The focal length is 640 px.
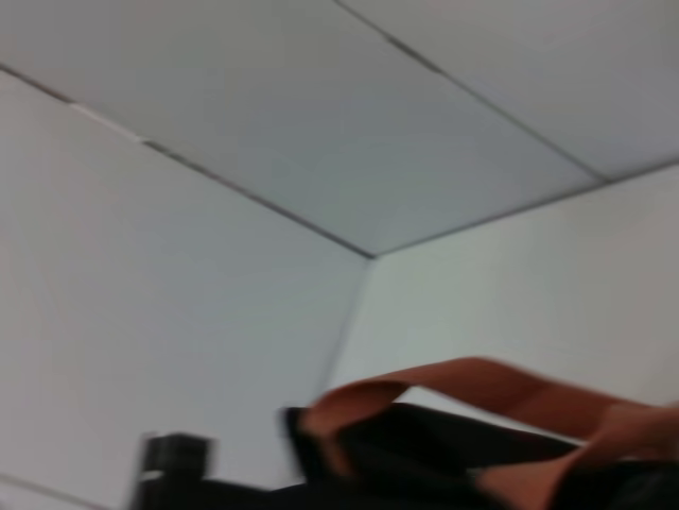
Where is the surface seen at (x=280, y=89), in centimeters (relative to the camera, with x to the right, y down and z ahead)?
(-5.9, -14.9, 57.4)

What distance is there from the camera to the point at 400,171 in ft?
2.116

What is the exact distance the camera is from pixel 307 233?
2.771 feet

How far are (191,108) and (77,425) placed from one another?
1.210 feet

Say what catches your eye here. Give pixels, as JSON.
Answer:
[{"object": "orange handle", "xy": [477, 387]}]

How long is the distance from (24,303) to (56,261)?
55 millimetres

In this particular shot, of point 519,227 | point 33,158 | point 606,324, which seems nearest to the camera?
point 606,324

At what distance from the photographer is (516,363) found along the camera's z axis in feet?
1.786

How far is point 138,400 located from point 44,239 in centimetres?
20.9

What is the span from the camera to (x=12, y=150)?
0.719 m

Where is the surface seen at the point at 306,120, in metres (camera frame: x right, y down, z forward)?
(-0.039, -0.129, 0.612)

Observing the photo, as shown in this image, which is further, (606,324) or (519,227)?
(519,227)

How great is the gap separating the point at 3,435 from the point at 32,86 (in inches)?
15.13

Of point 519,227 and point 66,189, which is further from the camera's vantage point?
point 66,189

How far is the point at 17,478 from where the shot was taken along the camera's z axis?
27.06 inches

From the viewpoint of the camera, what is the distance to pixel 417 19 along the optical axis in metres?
0.417

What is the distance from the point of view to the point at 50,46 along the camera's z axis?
0.659 meters

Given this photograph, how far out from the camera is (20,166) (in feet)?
2.365
